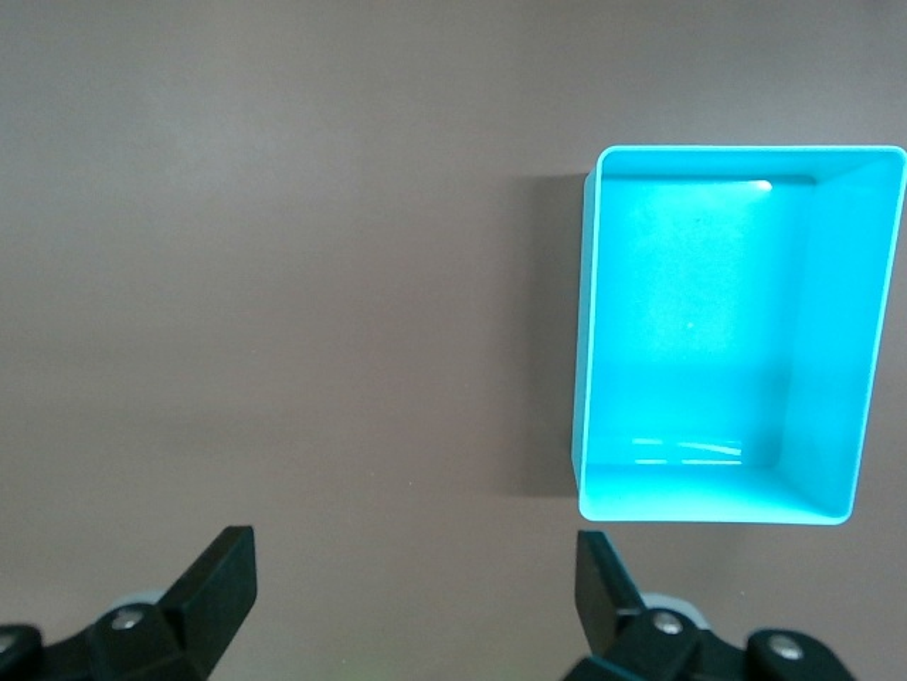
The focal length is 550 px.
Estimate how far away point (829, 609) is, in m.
0.61
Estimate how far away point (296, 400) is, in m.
0.58
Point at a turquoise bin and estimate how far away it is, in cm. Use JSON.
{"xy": [734, 277], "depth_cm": 54.1}
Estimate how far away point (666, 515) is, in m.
0.49
